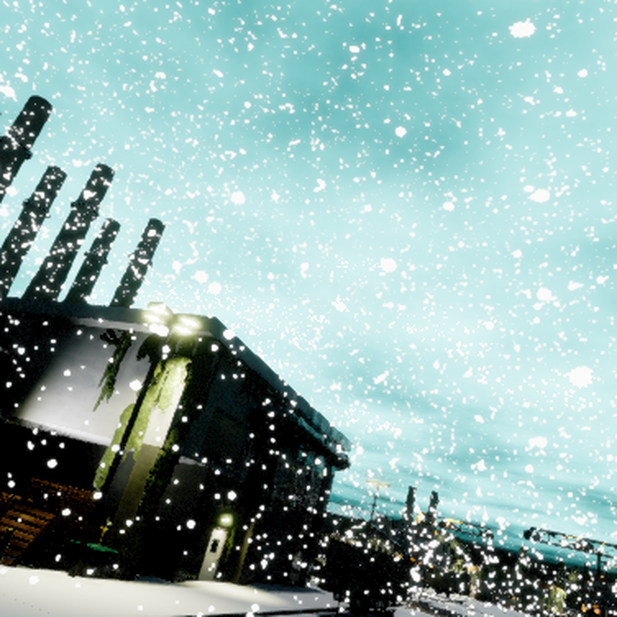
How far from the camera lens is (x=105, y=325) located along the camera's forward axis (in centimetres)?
2566

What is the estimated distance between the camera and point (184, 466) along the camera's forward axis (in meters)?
25.5

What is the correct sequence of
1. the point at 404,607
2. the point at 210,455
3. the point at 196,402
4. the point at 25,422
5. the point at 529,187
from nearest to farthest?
the point at 529,187
the point at 196,402
the point at 210,455
the point at 25,422
the point at 404,607

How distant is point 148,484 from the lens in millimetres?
20587

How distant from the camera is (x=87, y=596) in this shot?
15.2 metres

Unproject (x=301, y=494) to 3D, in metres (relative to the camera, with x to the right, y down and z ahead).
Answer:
(-0.46, 12.92, 35.54)

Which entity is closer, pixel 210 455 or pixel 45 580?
pixel 45 580

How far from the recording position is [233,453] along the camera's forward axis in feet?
89.7

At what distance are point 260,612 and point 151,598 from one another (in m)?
5.00

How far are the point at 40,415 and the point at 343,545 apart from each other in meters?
16.0

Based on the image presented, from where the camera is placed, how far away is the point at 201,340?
22.1m

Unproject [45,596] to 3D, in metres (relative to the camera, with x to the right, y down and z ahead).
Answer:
(-6.94, 7.68, 13.91)

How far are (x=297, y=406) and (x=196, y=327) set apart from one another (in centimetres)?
1055

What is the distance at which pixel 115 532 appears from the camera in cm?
2004

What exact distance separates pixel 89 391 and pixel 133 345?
9.35 ft

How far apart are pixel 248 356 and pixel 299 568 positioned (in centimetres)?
1898

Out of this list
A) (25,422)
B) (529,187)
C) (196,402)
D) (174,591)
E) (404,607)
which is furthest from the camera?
(404,607)

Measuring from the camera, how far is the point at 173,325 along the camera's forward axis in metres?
22.2

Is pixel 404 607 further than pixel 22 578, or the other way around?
pixel 404 607

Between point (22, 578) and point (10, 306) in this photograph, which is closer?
point (22, 578)

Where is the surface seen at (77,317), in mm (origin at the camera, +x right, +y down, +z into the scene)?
(-10970, 565, 25574)

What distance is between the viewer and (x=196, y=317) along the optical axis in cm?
2108

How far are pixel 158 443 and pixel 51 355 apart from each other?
8.94m
